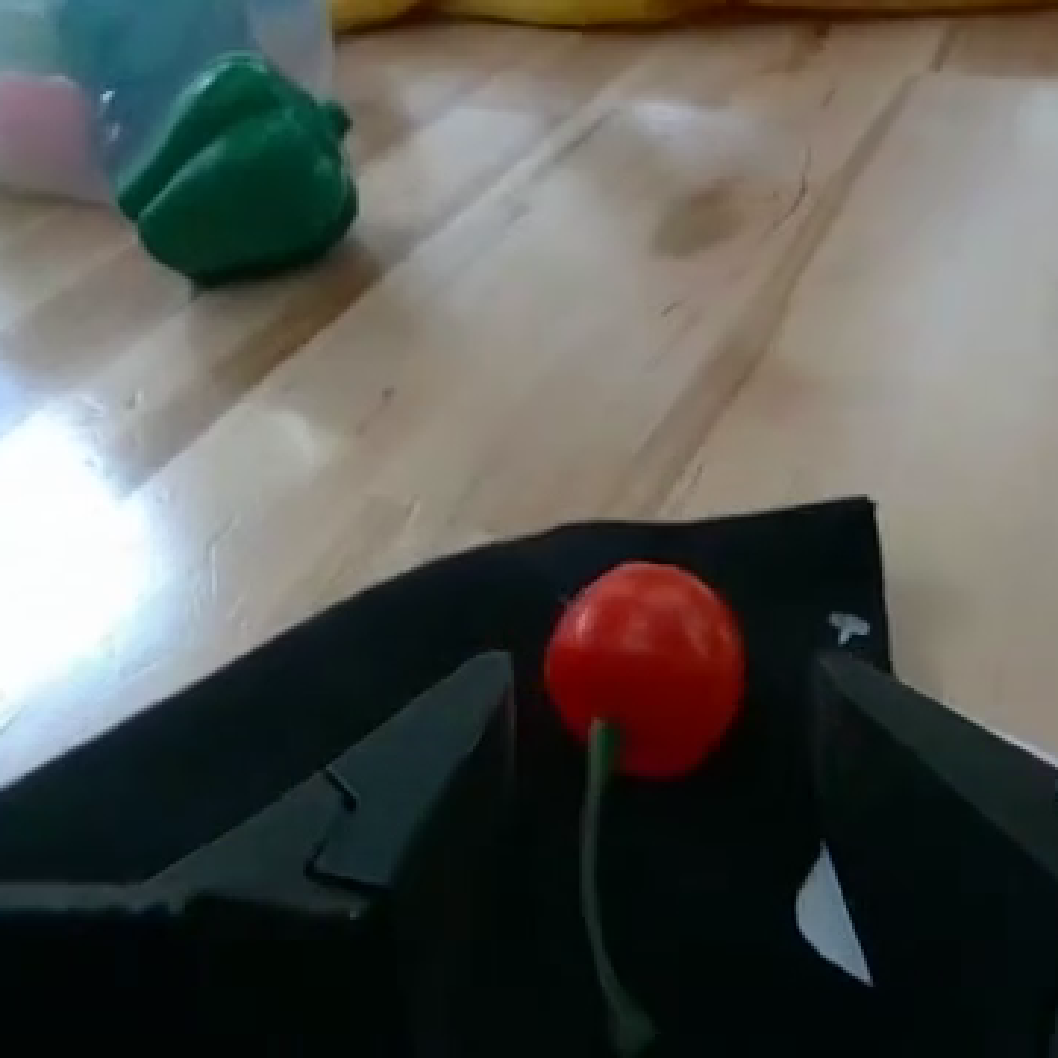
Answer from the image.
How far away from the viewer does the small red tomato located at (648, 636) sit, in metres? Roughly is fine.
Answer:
0.11m
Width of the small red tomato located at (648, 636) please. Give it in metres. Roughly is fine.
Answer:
0.02m
